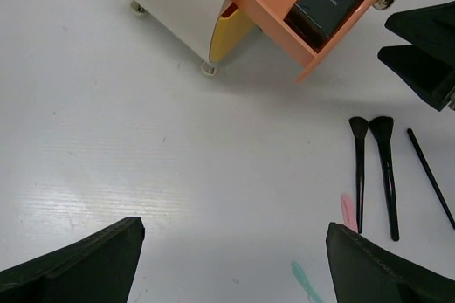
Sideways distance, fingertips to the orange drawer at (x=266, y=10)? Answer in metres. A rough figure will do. 0.02 right
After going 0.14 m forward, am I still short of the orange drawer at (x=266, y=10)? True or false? True
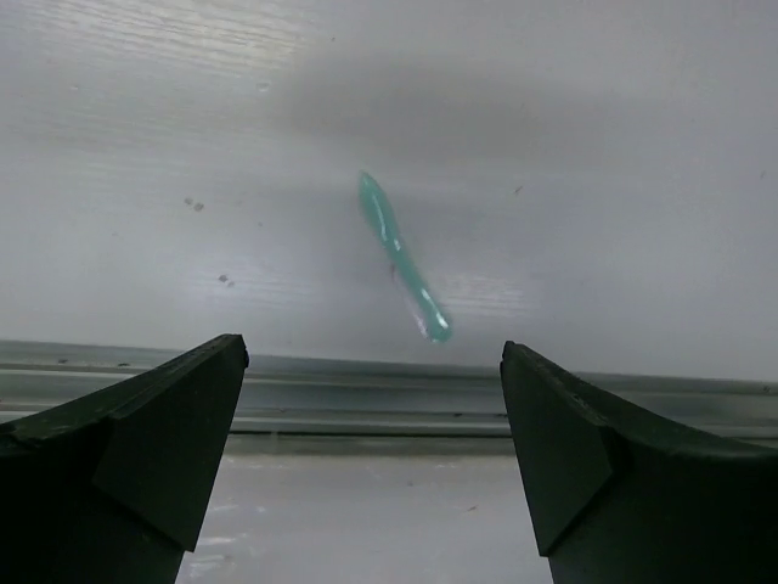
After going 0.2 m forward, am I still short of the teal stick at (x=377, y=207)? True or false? False
